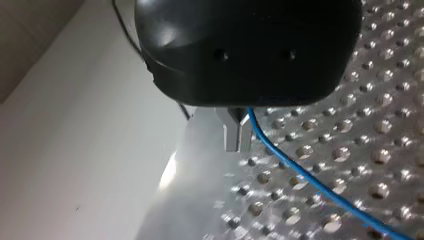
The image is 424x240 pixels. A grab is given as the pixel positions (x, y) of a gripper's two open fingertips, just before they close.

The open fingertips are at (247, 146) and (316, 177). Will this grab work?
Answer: Yes

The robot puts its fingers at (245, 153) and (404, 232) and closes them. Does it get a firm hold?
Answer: Yes

